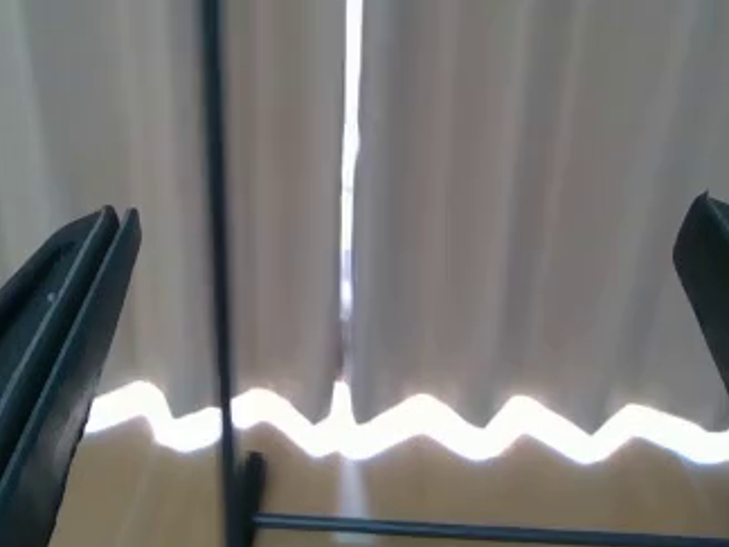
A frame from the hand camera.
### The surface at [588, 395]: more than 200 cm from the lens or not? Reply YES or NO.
NO

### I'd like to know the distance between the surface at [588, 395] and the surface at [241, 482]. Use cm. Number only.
54.5

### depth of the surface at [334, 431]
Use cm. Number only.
117.4

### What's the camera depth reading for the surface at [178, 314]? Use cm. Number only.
107.2

